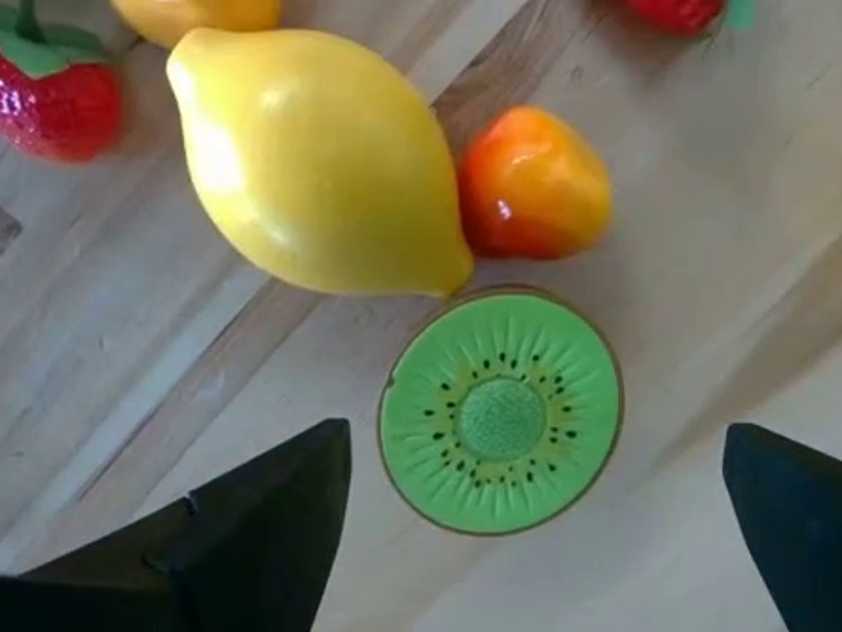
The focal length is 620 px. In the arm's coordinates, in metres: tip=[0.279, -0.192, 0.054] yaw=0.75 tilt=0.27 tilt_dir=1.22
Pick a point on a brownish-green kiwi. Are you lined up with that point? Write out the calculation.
Brownish-green kiwi: at (501, 399)
Where the gripper would land: (512, 427)
Error right in the picture ≈ -0.002 m
Error up in the picture ≈ 0.006 m
Picture right, in the arm's axes = (cos(yaw), sin(yaw)) = (cos(0.75), sin(0.75)) = (0.732, 0.682)
Picture up, in the arm's axes = (-sin(yaw), cos(yaw)) = (-0.682, 0.732)
Move = error right × picture right + error up × picture up = -0.002 × (0.732, 0.682) + 0.006 × (-0.682, 0.732) = (-0.006, 0.003) m
Goal = tip + move = (0.279, -0.192) + (-0.006, 0.003) = (0.273, -0.189) m
Length of the move = √((-0.006)² + 0.003²) = 0.007 m
Lined up (within 0.02 m)? 0.007 < 0.02, so yes
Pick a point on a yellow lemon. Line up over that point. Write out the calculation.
Yellow lemon: at (319, 160)
Where the gripper would land: (512, 427)
Error right in the picture ≈ -0.034 m
Error up in the picture ≈ 0.050 m
Picture right, in the arm's axes = (cos(yaw), sin(yaw)) = (cos(0.75), sin(0.75)) = (0.732, 0.682)
Picture up, in the arm's axes = (-sin(yaw), cos(yaw)) = (-0.682, 0.732)
Move = error right × picture right + error up × picture up = -0.034 × (0.732, 0.682) + 0.050 × (-0.682, 0.732) = (-0.059, 0.013) m
Goal = tip + move = (0.279, -0.192) + (-0.059, 0.013) = (0.220, -0.179) m
Length of the move = √((-0.059)² + 0.013²) = 0.060 m
Lined up before moving (within 0.02 m)? 0.060 ≥ 0.02, so no
